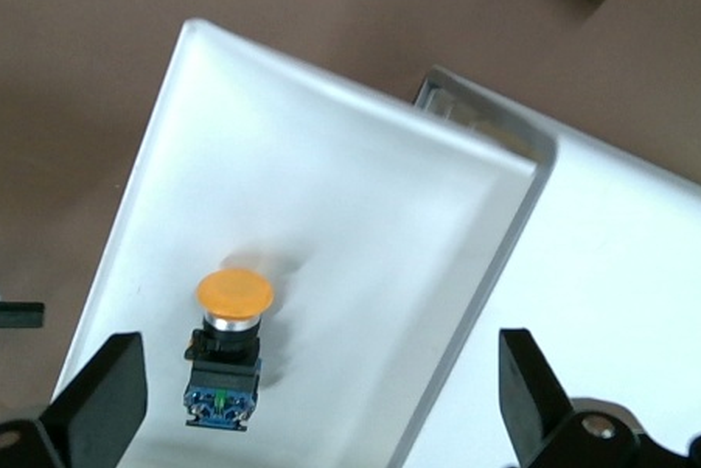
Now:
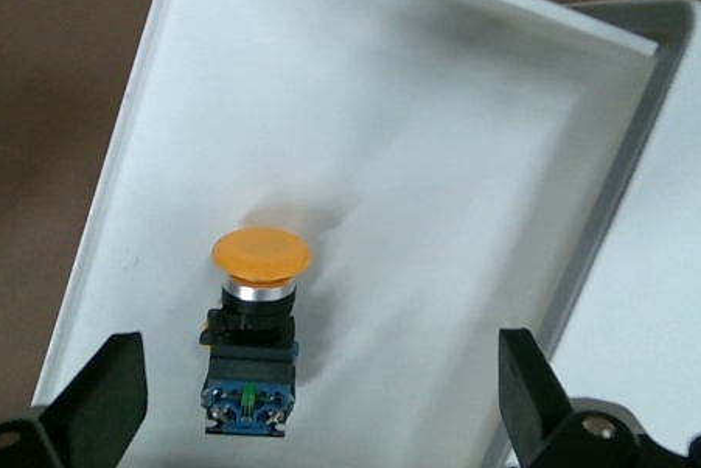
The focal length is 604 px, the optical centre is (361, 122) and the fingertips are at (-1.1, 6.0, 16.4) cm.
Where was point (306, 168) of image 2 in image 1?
[274, 225]
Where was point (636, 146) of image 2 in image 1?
[509, 246]
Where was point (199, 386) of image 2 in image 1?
[183, 389]
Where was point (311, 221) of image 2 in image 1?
[276, 265]
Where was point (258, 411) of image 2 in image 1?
[227, 411]
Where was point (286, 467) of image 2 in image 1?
[246, 451]
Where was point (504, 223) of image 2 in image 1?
[427, 274]
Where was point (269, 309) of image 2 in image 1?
[237, 337]
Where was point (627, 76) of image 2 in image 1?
[516, 183]
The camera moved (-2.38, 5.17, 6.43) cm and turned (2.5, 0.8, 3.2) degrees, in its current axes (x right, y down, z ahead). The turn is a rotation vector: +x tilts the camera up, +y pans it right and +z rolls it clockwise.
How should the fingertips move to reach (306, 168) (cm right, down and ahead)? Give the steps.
Match in image 1: (274, 225)
Lens distortion: small
Without the rotation = (274, 225) rotated by (-2.5, -0.8, -3.2) degrees = (271, 258)
Shift in y = 258 - 168 = 90 px
Pixels from centre = 258 - 122 = 136 px
Depth = (focal length · move down - pixels from centre · move ahead) / shift = (604 · 5.17 - 136 · 6.43) / 90 = (3122.68 - 874.48) / 90 = 2248.2 / 90 = 25.0 cm
Right of the camera = (x - centre x) · depth / focal length = (306 - 361) · 25.0 / 604 = -2.3 cm
Down from the camera = (y - centre y) · depth / focal length = (168 - 122) · 25.0 / 604 = 1.9 cm
From the fingertips = (right, down, depth) - fingertips = (-2.3, 1.9, 25.0) - (-1.1, 6.0, 16.4) = (-1.2, -4.1, 8.6) cm
Between the fingers? no
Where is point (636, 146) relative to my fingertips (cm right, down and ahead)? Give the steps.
Match in image 1: (509, 246)
Lens distortion: small
Without the rotation = (509, 246) rotated by (-2.5, -0.8, -3.2) degrees = (509, 265)
Shift in x = 509 - 636 = -127 px
Pixels from centre = 509 - 361 = 148 px
Depth = (focal length · move right - pixels from centre · move ahead) / shift = (604 · (-2.38) - 148 · 6.43) / (-127) = (-1437.52 - 951.64) / (-127) = -2389.16 / (-127) = 18.8 cm
Right of the camera = (x - centre x) · depth / focal length = (636 - 361) · 18.8 / 604 = 8.6 cm
Down from the camera = (y - centre y) · depth / focal length = (146 - 122) · 18.8 / 604 = 0.7 cm
From the fingertips = (right, down, depth) - fingertips = (8.6, 0.7, 18.8) - (-1.1, 6.0, 16.4) = (9.7, -5.3, 2.4) cm
Between the fingers? no
